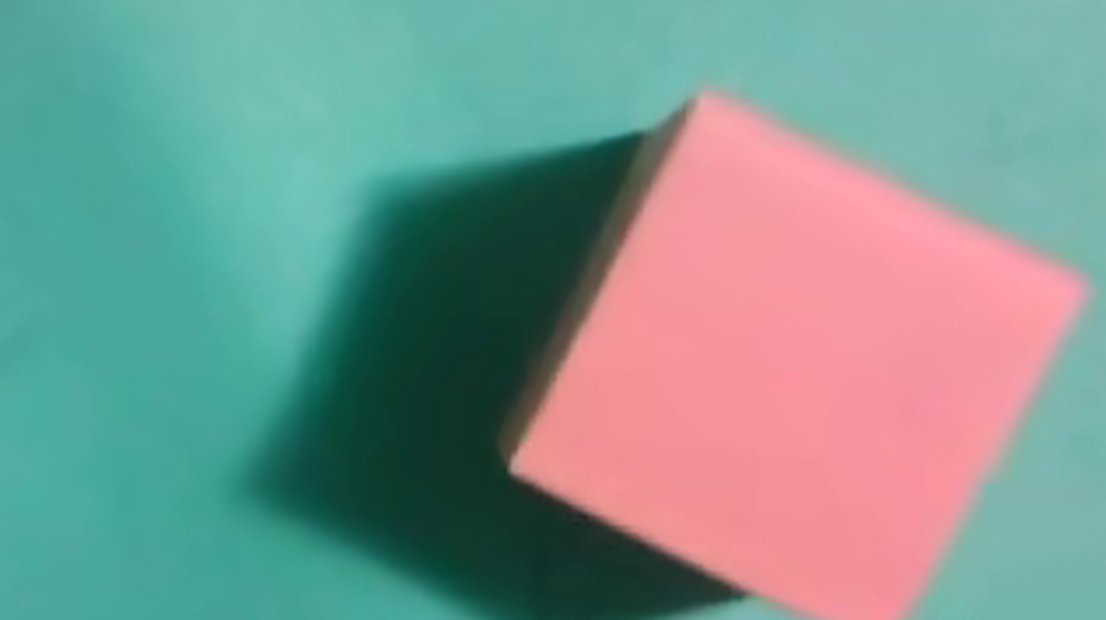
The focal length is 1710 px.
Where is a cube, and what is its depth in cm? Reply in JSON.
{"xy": [782, 390], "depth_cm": 12.2}
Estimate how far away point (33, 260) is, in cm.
15.4
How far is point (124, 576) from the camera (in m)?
0.157
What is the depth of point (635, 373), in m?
0.123
